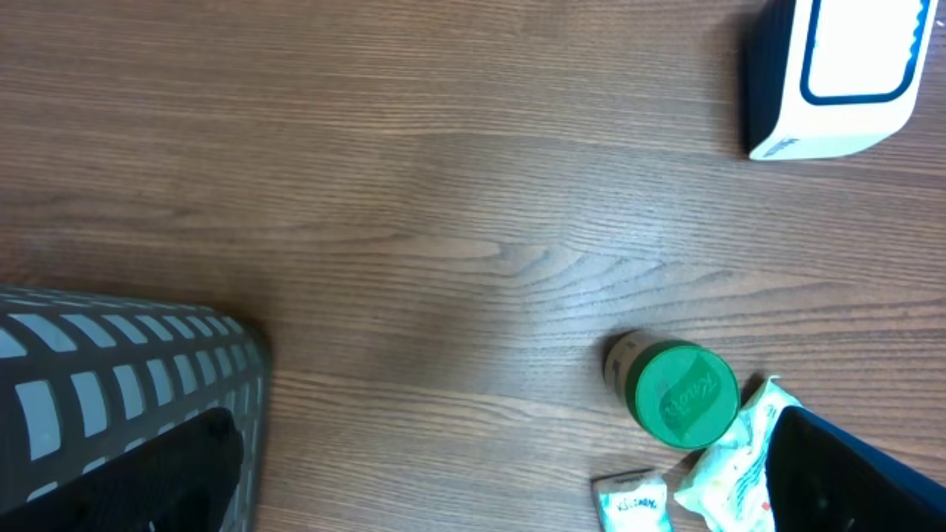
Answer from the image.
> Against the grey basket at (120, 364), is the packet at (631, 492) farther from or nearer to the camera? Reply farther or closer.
Farther.
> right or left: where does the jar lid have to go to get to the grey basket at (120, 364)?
Left.
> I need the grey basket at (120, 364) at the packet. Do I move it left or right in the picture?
Right.
